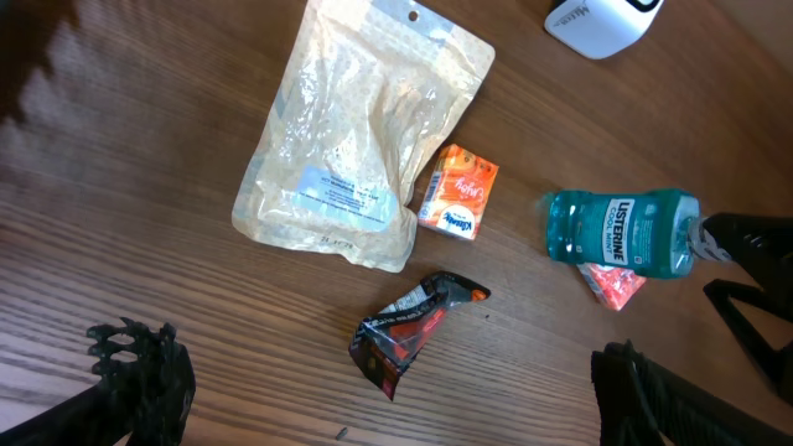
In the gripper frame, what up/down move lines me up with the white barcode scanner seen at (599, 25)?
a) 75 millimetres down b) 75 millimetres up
b
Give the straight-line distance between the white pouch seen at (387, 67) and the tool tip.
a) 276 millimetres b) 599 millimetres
a
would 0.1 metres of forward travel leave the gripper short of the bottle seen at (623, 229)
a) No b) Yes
b
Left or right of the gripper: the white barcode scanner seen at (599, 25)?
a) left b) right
b
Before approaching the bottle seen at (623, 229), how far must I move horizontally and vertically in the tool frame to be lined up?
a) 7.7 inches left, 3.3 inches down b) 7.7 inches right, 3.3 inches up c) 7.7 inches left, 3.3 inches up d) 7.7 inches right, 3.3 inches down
d
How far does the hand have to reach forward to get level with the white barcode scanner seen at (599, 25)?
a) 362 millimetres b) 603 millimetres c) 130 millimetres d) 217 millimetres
a
